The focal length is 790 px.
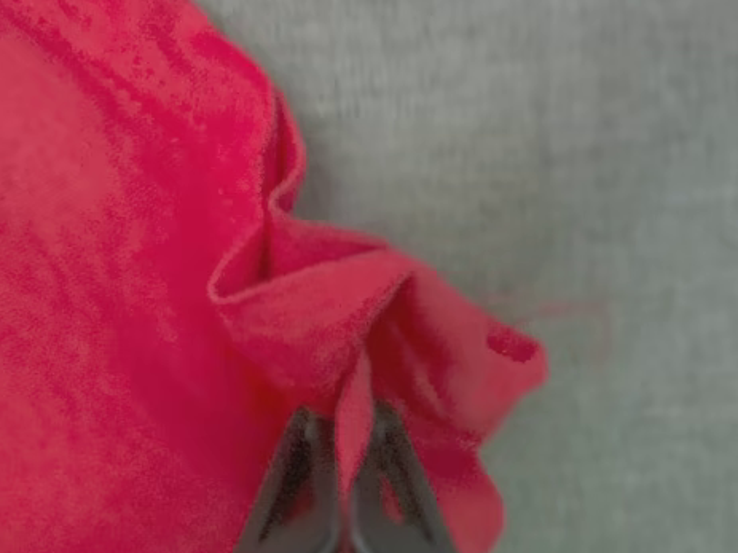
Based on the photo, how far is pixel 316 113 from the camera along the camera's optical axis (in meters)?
0.125

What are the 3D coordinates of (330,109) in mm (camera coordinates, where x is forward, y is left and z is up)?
(125, 6, 26)

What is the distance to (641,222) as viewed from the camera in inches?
4.94

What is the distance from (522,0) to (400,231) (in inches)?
1.54

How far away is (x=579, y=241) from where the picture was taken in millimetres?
126

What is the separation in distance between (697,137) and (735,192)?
1.0 centimetres

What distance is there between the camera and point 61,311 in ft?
0.388

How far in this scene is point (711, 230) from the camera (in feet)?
0.412

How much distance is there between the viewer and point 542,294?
0.411ft

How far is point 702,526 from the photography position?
0.129m

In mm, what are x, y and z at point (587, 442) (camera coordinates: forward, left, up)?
(127, -36, -27)

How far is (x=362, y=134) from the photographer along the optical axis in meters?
0.125

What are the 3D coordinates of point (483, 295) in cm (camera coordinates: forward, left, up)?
(12.5, -1.8, -0.3)

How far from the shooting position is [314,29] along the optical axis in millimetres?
124
